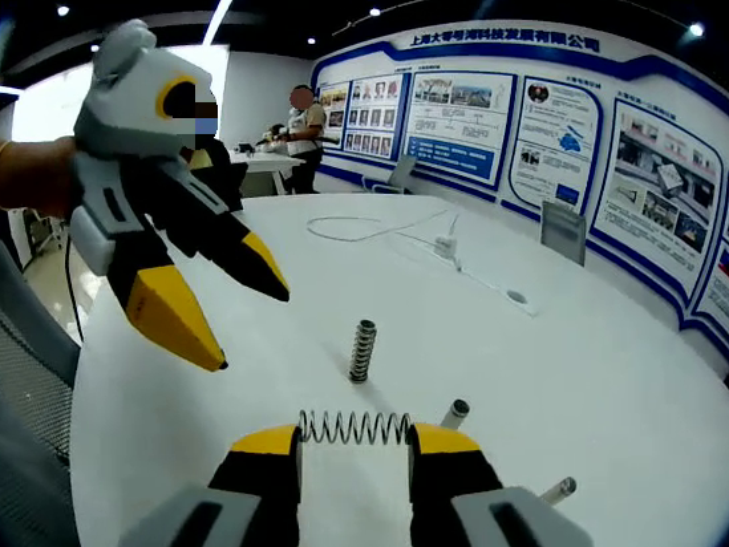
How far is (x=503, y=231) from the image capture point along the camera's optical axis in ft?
2.91

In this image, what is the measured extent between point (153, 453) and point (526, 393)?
12.98 inches

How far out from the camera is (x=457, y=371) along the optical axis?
253mm

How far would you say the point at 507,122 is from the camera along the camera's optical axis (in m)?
1.83

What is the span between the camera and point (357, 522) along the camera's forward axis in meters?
0.12

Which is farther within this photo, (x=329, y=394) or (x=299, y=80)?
(x=299, y=80)

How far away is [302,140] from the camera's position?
7.736 feet

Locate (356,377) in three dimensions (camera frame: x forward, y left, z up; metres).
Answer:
(0.224, 0.006, -0.088)

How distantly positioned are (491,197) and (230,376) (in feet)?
7.81

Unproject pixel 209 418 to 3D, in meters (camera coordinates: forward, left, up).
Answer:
(0.161, 0.114, -0.104)

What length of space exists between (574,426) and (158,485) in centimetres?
35.5

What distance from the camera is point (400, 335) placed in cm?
29.4

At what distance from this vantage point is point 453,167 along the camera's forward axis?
2375 millimetres

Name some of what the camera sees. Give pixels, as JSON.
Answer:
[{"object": "spring", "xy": [352, 426]}]

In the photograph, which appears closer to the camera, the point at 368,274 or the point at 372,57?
the point at 368,274

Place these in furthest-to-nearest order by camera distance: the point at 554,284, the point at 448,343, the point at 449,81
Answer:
the point at 449,81
the point at 554,284
the point at 448,343

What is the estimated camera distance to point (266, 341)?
250 millimetres

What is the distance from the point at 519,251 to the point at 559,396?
56.0 centimetres
